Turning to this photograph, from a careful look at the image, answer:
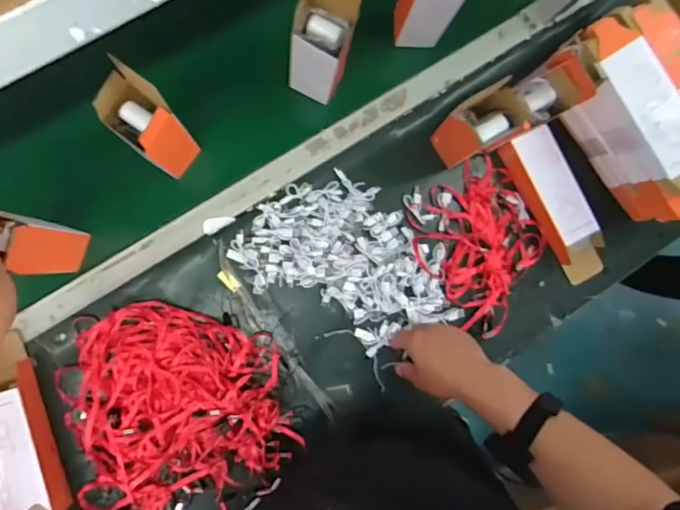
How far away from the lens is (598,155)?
73.7 cm

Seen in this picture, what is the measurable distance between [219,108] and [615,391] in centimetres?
135.0

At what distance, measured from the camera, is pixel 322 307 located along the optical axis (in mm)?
740

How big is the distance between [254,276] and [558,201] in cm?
47.7

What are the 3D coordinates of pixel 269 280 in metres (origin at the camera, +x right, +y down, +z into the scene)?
(-0.102, 0.036, 0.719)

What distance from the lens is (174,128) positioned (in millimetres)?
572

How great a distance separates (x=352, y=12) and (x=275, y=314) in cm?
42.3

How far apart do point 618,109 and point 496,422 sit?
42.7 cm

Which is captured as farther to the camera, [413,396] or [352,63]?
[352,63]

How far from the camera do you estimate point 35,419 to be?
0.663 metres

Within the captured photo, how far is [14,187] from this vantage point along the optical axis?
0.687 m

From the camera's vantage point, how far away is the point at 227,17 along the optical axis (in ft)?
2.484

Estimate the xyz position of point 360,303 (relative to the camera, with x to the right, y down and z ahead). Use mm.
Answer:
(31, 71, 730)

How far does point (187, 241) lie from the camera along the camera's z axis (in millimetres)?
725

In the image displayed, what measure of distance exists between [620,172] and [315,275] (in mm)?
483

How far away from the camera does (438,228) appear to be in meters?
0.758

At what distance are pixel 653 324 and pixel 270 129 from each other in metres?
1.434

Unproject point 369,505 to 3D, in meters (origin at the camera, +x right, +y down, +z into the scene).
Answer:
(0.027, 0.217, 0.440)

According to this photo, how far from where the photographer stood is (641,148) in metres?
0.625

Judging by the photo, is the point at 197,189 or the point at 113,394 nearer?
the point at 113,394

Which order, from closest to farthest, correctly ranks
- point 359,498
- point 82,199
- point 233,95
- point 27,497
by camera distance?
point 359,498 < point 27,497 < point 82,199 < point 233,95

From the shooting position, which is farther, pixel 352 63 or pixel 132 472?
pixel 352 63

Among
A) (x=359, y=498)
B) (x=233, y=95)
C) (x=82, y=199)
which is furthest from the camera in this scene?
(x=233, y=95)
